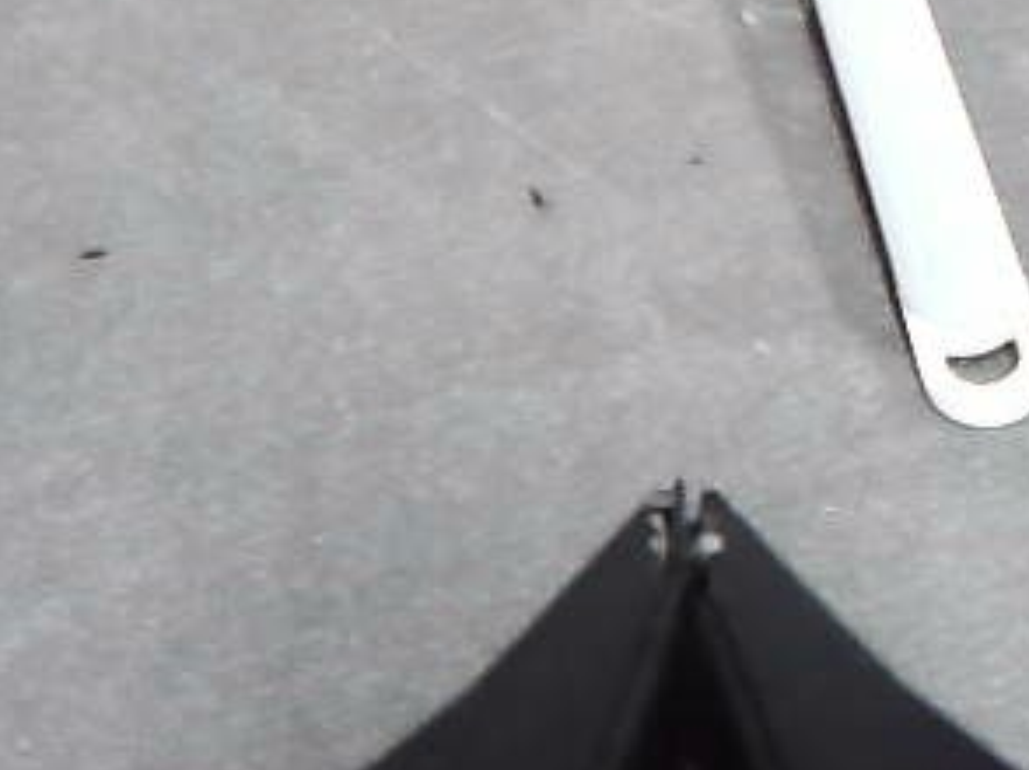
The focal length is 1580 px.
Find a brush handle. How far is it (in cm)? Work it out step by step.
Position in the image: (957, 274)
Opposite edges: (843, 103), (950, 68)
Size in the image = √((950 - 843)² + (103 - 68)²) = 113 px
Real size ≈ 1.8 cm
Distance from the camera = focal length · real size / size in the image = 1580 · 1.8 / 113 = 25.2 cm
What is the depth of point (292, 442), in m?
0.23
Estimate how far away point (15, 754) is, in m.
0.20
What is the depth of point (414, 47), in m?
0.30
